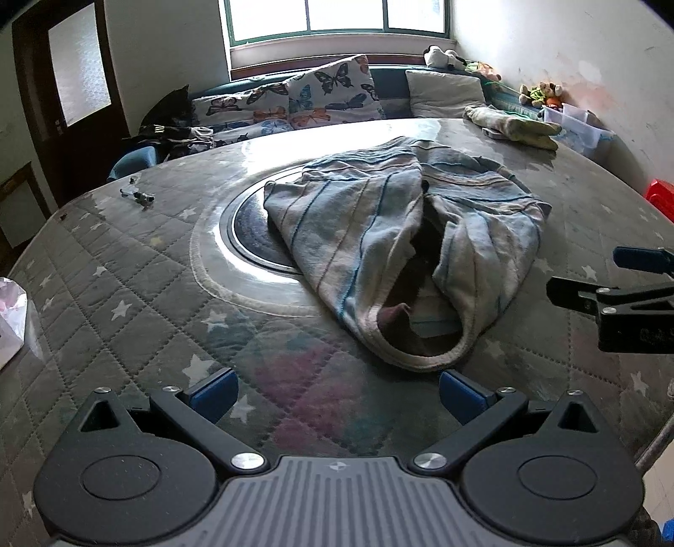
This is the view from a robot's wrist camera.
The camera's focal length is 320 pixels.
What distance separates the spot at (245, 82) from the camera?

~1542 millimetres

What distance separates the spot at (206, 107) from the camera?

~1488 millimetres

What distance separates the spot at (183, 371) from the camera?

~184 millimetres

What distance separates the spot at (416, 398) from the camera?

~165 millimetres

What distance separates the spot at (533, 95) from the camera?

~1495 millimetres

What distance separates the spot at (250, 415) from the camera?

~162 millimetres

